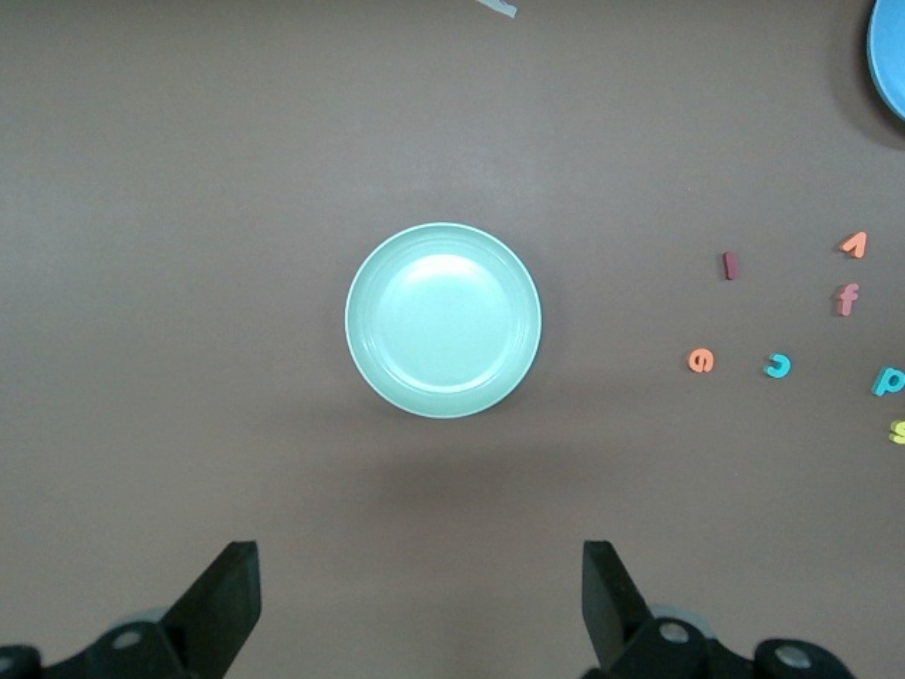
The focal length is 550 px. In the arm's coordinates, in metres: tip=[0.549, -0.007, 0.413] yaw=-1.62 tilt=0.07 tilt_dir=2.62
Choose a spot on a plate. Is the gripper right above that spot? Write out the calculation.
Plate: at (441, 304)
Spot straight below the gripper: (460, 343)
Offset right in the picture ≈ -0.019 m
Offset up in the picture ≈ 0.040 m
Picture right, in the arm's axes = (cos(yaw), sin(yaw)) = (cos(-1.62), sin(-1.62)) = (-0.049, -0.999)
Picture up, in the arm's axes = (-sin(yaw), cos(yaw)) = (0.999, -0.049)
Move = offset right × picture right + offset up × picture up = -0.019 × (-0.049, -0.999) + 0.040 × (0.999, -0.049) = (0.041, 0.017) m
New position = tip + move = (0.549, -0.007) + (0.041, 0.017) = (0.590, 0.010) m
Length of the move = √(0.041² + 0.017²) = 0.044 m
Lined up (within 0.02 m)? 0.044 ≥ 0.02, so no
